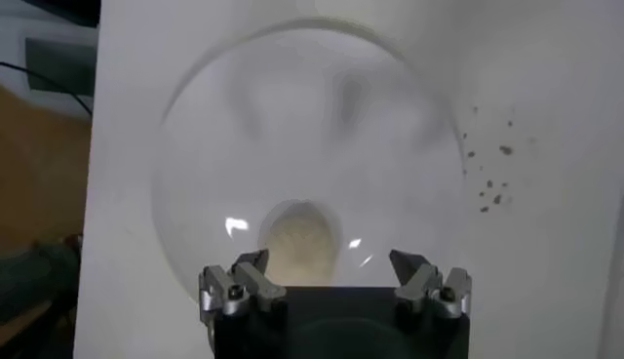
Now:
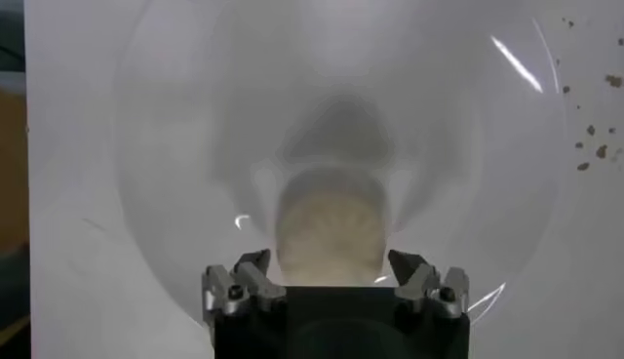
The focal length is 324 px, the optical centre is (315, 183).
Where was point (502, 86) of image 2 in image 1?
[424, 150]
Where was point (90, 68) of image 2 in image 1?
[138, 123]
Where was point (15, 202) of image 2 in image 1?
[31, 202]
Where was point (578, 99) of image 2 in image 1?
[480, 161]
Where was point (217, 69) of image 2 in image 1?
[226, 130]
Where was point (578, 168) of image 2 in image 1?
[480, 210]
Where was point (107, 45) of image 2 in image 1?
[151, 108]
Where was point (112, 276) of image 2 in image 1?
[140, 269]
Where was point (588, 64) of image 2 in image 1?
[487, 138]
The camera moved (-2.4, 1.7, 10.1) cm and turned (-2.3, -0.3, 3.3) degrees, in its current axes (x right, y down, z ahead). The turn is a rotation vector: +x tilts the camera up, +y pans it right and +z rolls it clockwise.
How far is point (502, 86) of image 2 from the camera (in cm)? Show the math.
In image 1: (424, 150)
Lens distortion: small
Corrected for the turn = (424, 150) rotated by (2.3, 0.3, -3.3) degrees = (424, 130)
Parallax in x = 424 - 502 = -78 px
Pixels from centre = 424 - 315 = 109 px
Depth = (focal length × move right - pixels from centre × move ahead) / parallax = (324 × (-2.4) - 109 × 10.1) / (-78) = (-777.6 - 1100.9) / (-78) = -1878.5 / (-78) = 24.1 cm
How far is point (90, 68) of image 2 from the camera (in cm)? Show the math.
In image 1: (138, 123)
Lens distortion: small
Corrected for the turn = (138, 123) rotated by (2.3, 0.3, -3.3) degrees = (135, 120)
Parallax in y = 120 - 68 = 52 px
Pixels from centre = 120 - 183 = -63 px
Depth = (focal length × move down - pixels from centre × move ahead) / parallax = (324 × 1.7 - (-63) × 10.1) / 52 = (550.8 - (-636.3)) / 52 = 1187.1 / 52 = 22.8 cm
